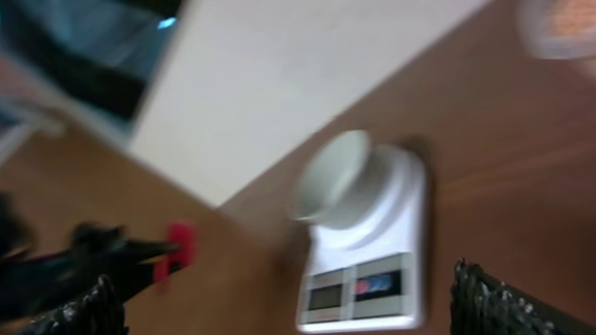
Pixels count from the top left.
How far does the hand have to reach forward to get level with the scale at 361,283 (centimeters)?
around 18.7 centimeters
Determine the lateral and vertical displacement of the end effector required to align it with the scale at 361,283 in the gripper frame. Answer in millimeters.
81 millimeters right, 154 millimeters down
